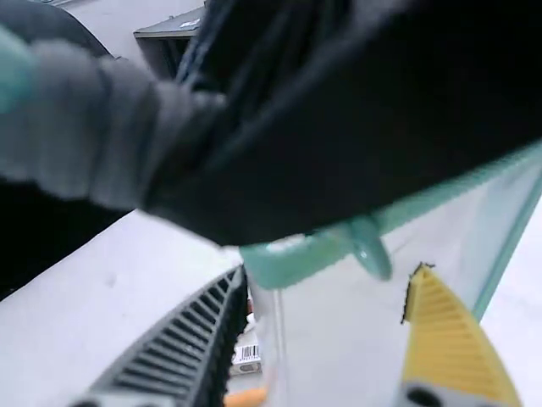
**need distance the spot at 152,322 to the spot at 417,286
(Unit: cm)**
31.7

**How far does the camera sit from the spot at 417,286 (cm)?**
12.0

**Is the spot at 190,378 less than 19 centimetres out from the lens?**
Yes.

